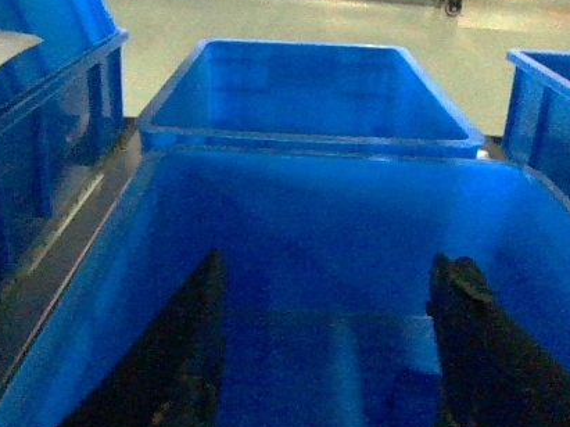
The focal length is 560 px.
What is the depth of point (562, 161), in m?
0.719
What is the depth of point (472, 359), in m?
0.079
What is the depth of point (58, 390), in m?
0.237
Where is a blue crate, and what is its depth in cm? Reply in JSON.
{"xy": [351, 99], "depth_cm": 89.2}
